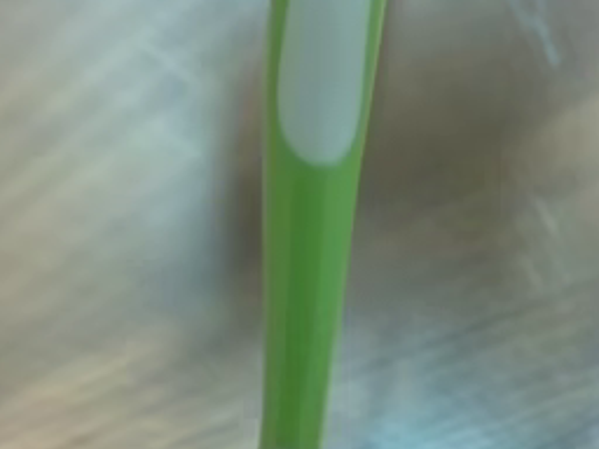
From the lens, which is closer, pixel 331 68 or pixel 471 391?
pixel 331 68

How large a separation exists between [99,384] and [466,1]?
130 millimetres

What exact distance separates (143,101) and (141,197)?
2.3cm

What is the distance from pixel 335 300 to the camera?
18.6 centimetres

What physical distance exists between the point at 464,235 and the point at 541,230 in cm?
1.8

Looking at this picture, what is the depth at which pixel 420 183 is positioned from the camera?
0.589ft

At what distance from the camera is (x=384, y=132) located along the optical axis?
0.177 meters

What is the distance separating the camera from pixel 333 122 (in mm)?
174

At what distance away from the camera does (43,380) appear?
0.197 metres

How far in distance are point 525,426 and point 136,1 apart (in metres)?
0.141

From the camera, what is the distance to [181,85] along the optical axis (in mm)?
177

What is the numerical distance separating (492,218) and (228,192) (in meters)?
0.063

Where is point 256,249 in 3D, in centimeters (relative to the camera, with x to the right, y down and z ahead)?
(-1.1, 0.6, 18.5)

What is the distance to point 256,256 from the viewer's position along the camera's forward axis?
18.6 centimetres

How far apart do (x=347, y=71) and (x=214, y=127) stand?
0.109ft

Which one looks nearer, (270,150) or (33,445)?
(270,150)

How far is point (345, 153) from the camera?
17.7 cm

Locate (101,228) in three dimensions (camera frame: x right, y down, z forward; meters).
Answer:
(-0.049, 0.001, 0.186)

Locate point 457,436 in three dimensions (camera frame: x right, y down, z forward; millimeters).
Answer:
(41, 55, 195)

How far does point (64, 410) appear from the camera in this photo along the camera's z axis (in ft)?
0.652
